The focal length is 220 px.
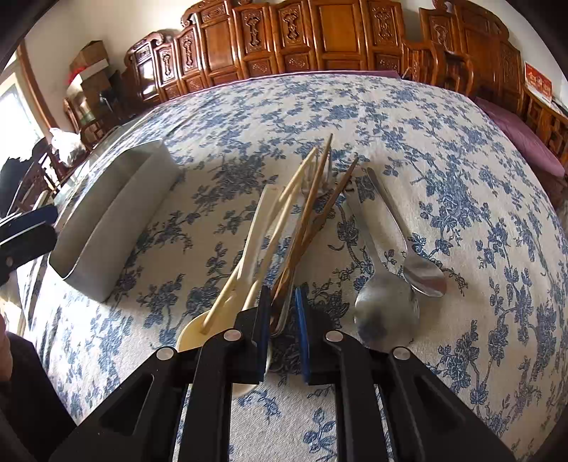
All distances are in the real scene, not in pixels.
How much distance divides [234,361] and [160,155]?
24.4 cm

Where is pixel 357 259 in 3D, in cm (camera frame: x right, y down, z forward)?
(5.3, 1.4, 14.9)

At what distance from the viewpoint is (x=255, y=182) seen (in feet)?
0.71

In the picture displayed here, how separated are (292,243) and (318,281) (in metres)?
0.03

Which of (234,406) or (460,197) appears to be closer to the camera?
(234,406)

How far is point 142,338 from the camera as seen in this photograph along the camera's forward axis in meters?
0.14

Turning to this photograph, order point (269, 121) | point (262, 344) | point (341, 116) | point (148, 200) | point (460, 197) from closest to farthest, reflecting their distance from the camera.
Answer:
point (262, 344) → point (460, 197) → point (148, 200) → point (341, 116) → point (269, 121)

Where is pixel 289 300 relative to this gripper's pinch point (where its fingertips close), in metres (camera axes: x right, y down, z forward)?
(0.003, 0.003, 0.012)

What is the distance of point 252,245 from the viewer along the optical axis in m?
0.14

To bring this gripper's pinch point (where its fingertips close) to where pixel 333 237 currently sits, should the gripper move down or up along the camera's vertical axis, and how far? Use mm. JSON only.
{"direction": "up", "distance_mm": 38}

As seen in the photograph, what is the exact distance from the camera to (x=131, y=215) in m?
0.19

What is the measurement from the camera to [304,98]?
0.34 meters

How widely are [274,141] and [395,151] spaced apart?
0.15 meters

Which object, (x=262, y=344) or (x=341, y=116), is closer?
(x=262, y=344)

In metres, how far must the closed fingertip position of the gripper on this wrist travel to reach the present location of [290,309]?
0.01

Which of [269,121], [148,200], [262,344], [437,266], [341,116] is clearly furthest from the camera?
[269,121]

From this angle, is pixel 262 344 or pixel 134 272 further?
pixel 134 272

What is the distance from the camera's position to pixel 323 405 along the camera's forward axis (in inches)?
3.86

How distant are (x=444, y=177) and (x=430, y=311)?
0.15m

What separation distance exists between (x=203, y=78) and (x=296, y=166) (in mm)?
1387

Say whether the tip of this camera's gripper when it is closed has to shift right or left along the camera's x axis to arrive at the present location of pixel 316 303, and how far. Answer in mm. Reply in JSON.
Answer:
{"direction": "right", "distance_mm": 21}

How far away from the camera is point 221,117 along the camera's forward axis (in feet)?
1.19

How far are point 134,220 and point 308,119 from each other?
26.7 centimetres

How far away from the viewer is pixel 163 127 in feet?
1.41

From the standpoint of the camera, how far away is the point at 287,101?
0.35m

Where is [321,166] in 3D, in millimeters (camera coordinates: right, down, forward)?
(35, -67, 190)

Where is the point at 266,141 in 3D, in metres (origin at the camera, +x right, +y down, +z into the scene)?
(-0.021, -0.128, 0.264)
